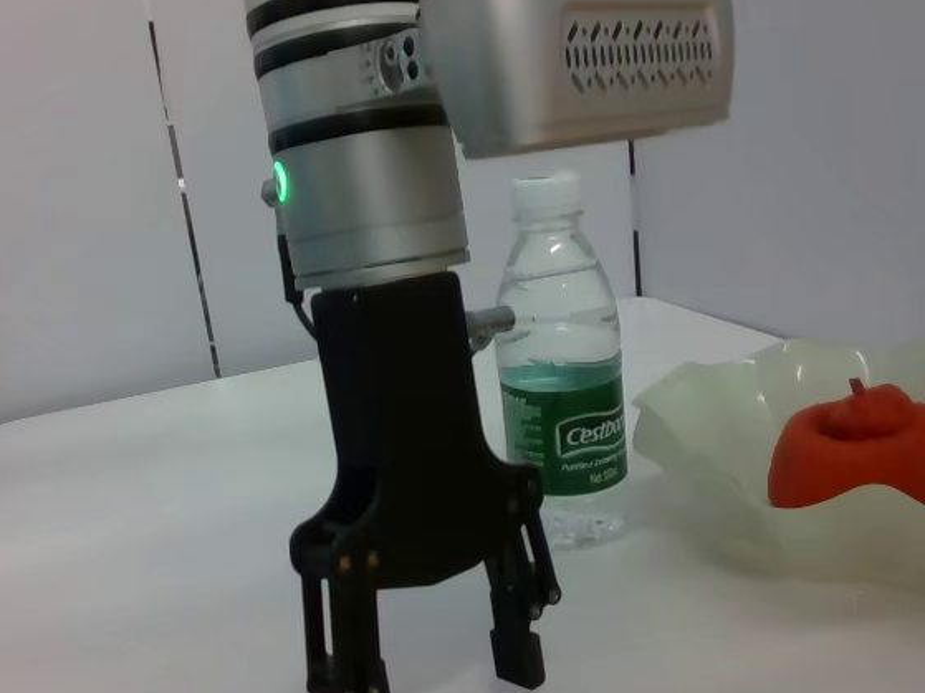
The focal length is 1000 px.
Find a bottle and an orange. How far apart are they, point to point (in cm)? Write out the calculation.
Bottle: at (563, 364), depth ≈ 47.3 cm
Orange: at (848, 444), depth ≈ 44.7 cm
Gap in the image plane ≈ 12.6 cm
Depth gap = 47.3 − 44.7 = 2.6 cm
Total distance = √(gap in the image plane² + depth gap²) = √(12.6² + 2.6²) = 12.9 cm
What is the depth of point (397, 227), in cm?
29.3
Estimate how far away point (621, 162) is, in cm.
94.3
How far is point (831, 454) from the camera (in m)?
0.447
